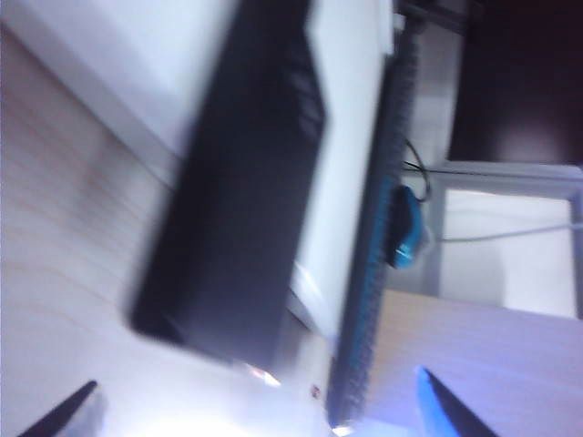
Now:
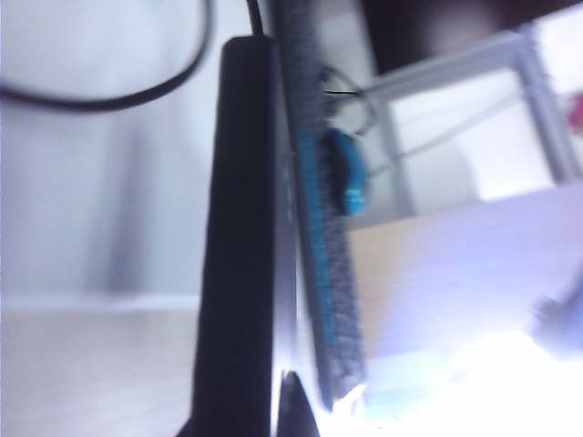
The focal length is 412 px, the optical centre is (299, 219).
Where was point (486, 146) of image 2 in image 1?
[525, 260]
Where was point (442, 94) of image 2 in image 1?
[497, 200]
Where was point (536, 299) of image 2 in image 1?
[533, 417]
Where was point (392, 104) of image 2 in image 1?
[448, 190]
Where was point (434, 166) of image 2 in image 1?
[469, 260]
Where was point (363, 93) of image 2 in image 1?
[425, 171]
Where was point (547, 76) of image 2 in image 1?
out of view
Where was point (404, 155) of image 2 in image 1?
[445, 240]
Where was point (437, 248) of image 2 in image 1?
[453, 335]
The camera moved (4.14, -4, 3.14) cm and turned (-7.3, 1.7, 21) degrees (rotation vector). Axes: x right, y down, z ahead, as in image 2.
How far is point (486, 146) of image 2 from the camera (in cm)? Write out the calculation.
In image 1: (525, 260)
Lens distortion: small
Without the rotation = (525, 260) rotated by (7.3, -1.7, -21) degrees = (502, 128)
Shift in y = 128 - 146 = -18 px
Pixels from centre = 128 - 219 = -91 px
Depth = (focal length * move down - pixels from centre * move ahead) / shift = (412 * (-4) - (-91) * 3.14) / (-18) = (-1648 - (-285.74)) / (-18) = -1362.26 / (-18) = 75.7 cm
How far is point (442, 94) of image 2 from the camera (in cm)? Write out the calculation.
In image 1: (497, 200)
Lens distortion: small
Without the rotation = (497, 200) rotated by (7.3, -1.7, -21) degrees = (457, 80)
Shift in x = 457 - 442 = 15 px
Pixels from centre = 457 - 299 = 158 px
Depth = (focal length * move right - pixels from centre * move ahead) / shift = (412 * 4.14 - 158 * 3.14) / 15 = (1705.68 - 496.12) / 15 = 1209.56 / 15 = 80.6 cm
